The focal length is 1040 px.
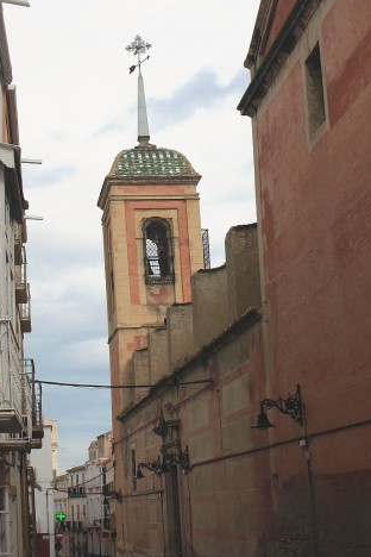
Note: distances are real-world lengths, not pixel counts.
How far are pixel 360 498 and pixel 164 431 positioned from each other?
17.2m

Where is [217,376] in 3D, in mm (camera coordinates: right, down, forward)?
(786, 2438, 25954)

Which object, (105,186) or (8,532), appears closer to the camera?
(8,532)

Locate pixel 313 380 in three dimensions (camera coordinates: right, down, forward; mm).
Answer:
(2221, 1763, 18089)

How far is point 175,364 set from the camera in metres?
34.3

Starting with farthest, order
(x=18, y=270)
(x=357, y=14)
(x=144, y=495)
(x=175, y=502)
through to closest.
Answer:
(x=144, y=495) > (x=175, y=502) > (x=18, y=270) > (x=357, y=14)

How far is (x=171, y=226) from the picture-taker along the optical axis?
4460 cm

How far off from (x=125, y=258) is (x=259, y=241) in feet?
74.6

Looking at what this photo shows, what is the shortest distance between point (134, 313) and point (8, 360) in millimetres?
32132

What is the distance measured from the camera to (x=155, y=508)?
36348mm

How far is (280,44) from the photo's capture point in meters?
19.6

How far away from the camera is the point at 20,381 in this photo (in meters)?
15.3

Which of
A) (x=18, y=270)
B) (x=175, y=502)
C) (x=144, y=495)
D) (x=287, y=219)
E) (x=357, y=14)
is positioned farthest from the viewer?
(x=144, y=495)

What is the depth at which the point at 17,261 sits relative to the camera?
76.7 feet

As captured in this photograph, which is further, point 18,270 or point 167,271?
point 167,271

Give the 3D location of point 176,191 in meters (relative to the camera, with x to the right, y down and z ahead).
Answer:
(-0.39, -3.79, 45.07)

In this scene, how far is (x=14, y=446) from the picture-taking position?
613 inches

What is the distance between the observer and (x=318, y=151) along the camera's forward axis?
17.7 metres

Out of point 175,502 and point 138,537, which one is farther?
point 138,537

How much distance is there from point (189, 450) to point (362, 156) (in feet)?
51.5

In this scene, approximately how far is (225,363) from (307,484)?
6.91m

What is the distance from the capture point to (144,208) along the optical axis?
4463 centimetres

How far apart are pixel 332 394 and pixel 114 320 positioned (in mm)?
28583
